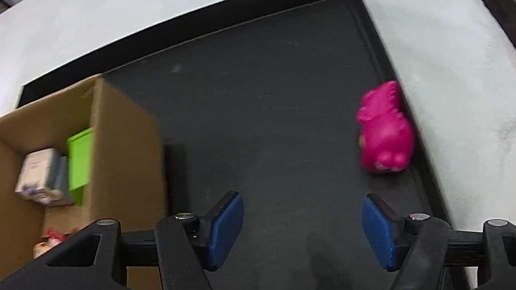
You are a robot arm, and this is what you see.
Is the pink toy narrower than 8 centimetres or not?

Yes.

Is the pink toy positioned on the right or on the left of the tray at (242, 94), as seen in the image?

right

